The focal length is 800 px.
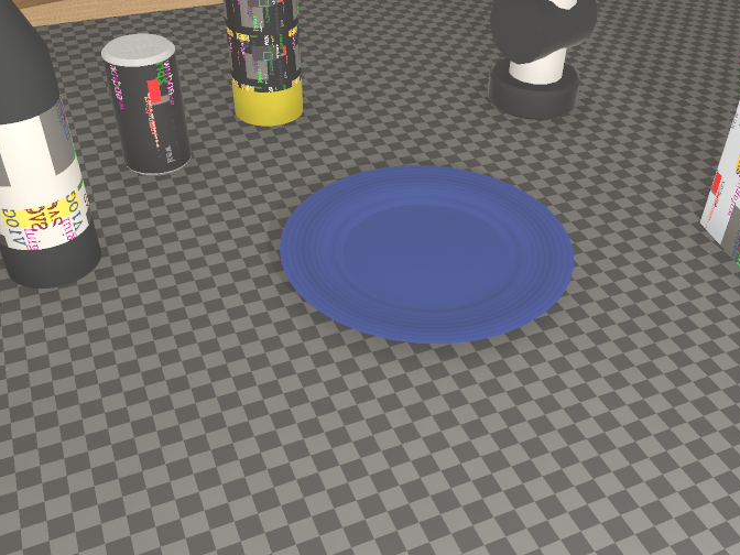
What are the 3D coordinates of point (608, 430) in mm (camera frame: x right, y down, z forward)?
(167, 107, 555)

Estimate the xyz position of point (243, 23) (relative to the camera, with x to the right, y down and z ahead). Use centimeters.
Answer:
(-12.7, -25.6, 81.6)

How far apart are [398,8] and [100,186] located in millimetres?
564

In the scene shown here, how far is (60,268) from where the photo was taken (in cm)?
66.3

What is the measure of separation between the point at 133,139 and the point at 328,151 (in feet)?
0.639

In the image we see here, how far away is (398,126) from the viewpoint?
889mm

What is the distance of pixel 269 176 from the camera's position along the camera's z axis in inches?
31.74

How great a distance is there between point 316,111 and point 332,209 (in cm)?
21.3

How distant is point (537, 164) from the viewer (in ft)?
2.720

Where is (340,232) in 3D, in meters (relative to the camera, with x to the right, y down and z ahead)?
(-0.026, -0.040, 0.724)

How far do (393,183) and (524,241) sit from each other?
0.478ft

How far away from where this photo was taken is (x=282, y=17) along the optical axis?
817mm

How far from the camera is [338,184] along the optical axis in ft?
2.529

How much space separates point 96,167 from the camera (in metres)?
0.816

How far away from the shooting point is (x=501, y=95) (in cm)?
90.4

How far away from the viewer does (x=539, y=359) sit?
609 millimetres

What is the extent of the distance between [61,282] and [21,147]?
4.99 inches
